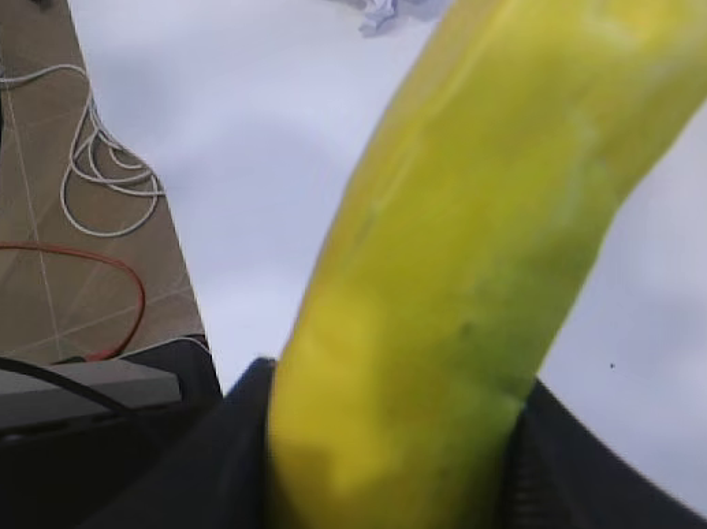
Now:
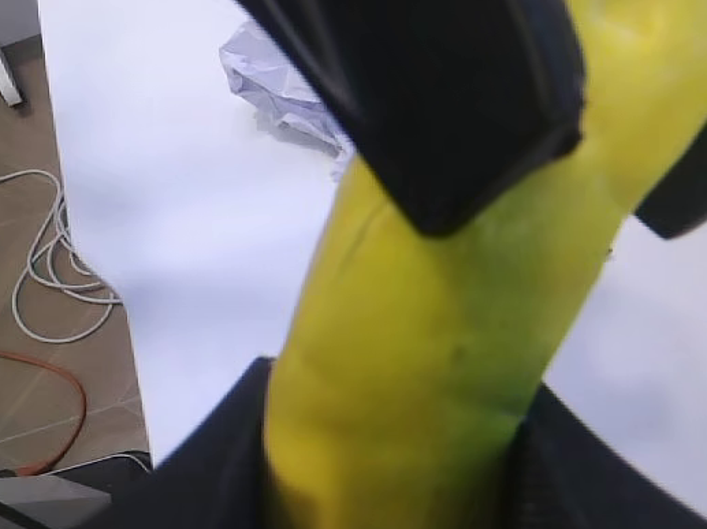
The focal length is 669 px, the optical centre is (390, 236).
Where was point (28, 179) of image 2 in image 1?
[58, 75]
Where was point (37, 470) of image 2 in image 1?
[106, 356]
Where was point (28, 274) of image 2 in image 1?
[72, 170]
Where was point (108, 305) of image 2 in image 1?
[153, 197]
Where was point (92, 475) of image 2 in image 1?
[158, 358]
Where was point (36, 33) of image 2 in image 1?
out of view
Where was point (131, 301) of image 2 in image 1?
[164, 177]
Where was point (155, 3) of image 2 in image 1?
out of view
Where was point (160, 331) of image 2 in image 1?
[197, 206]
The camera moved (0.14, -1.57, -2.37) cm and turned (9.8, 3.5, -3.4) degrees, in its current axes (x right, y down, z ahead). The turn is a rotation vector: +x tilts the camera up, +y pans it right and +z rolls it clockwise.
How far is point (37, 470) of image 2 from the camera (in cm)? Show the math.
Match in image 1: (106, 356)
Lens distortion: small
Corrected for the turn = (106, 356) rotated by (-9.8, -3.5, 3.4) degrees = (31, 465)
Parallax in x = 31 - 37 = -6 px, too small to triangulate
Depth by eye ≈ 106.3 cm
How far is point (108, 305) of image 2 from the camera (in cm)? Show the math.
Match in image 1: (153, 197)
Lens distortion: small
Corrected for the turn = (153, 197) rotated by (-9.8, -3.5, 3.4) degrees = (104, 297)
Parallax in y = 297 - 305 = -8 px, too small to triangulate
Depth by eye ≈ 120.6 cm
